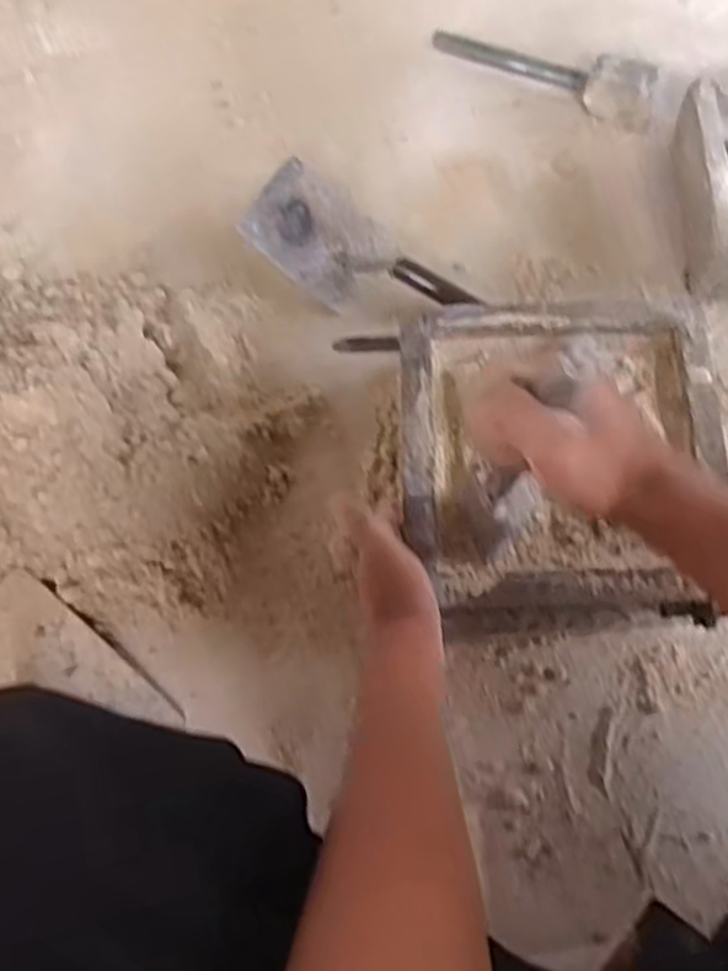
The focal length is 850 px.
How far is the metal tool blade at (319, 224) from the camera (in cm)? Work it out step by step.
Opposite edges: (275, 171), (388, 270)
Real size: about 14.9 cm
Apparent size = sqrt((388 - 275)^2 + (270 - 171)^2) = 150 px
Depth = focal length * real size / apparent size = 850 * 14.9 / 150 = 84.4 cm
